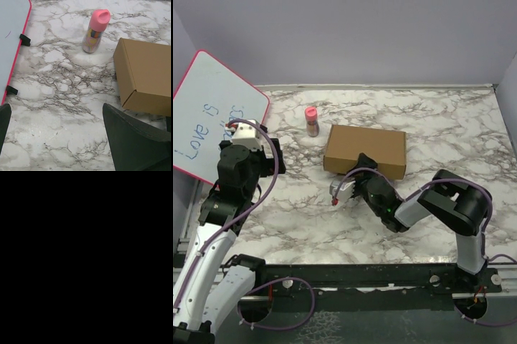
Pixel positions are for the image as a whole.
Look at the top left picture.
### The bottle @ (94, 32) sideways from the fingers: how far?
0.082 metres to the right

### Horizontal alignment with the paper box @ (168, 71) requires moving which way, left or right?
right

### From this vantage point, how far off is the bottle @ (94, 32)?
0.367 metres

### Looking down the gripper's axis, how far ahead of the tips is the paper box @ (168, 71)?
0.157 metres

